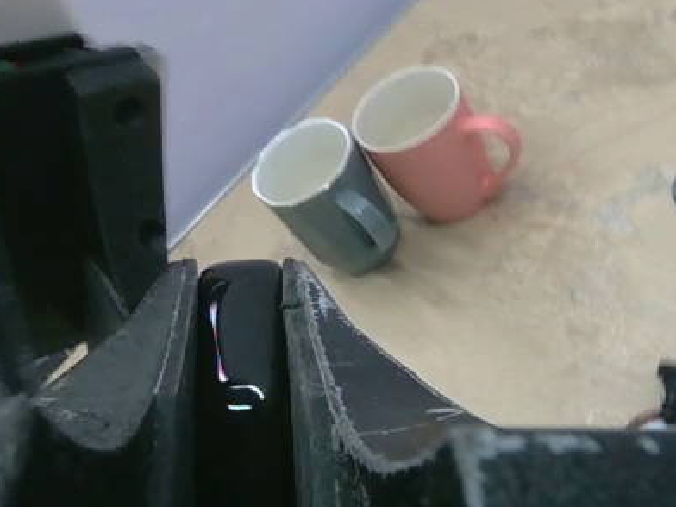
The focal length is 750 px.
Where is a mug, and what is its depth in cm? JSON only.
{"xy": [312, 183], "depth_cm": 55.1}
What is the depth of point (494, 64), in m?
0.672
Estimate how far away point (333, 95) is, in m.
0.776
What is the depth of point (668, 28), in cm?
58.8
